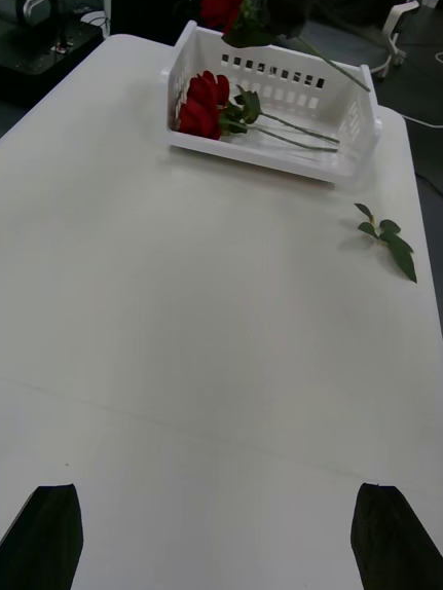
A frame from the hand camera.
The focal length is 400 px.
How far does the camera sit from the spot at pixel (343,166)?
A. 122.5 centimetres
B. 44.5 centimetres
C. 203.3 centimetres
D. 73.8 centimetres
D

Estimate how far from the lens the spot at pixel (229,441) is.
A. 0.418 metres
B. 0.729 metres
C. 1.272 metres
A

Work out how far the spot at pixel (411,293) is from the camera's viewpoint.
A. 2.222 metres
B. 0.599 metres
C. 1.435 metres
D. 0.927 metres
B

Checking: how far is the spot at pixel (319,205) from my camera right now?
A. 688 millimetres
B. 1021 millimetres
A

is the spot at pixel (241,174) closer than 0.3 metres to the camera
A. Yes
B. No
B

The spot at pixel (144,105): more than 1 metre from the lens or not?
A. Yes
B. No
B

